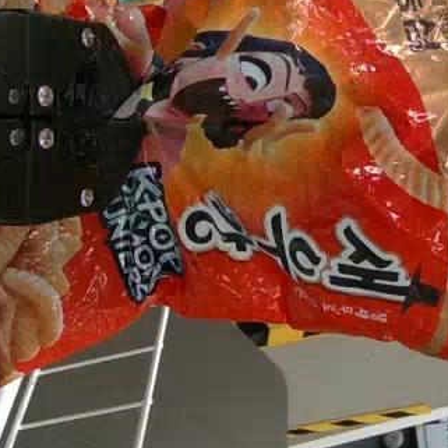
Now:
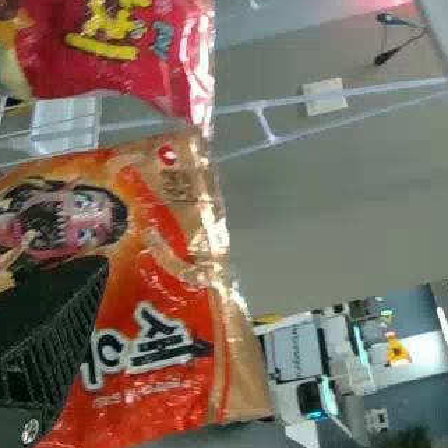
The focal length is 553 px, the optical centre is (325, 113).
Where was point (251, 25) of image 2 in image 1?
hidden
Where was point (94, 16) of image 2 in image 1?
hidden
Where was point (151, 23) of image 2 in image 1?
hidden
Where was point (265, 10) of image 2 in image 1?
hidden
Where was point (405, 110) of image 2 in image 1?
out of view
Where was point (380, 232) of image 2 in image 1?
out of view
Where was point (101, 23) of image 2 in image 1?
hidden
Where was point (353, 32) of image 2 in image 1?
out of view
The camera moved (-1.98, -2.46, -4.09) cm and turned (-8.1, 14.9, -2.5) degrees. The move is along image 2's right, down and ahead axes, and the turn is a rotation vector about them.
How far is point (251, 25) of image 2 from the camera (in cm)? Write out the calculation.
Same point in image 1: hidden, so can't triangulate
Estimated depth ~ 186.3 cm
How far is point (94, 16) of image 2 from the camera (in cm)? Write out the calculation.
Same point in image 1: hidden, so can't triangulate
Estimated depth ~ 34.4 cm
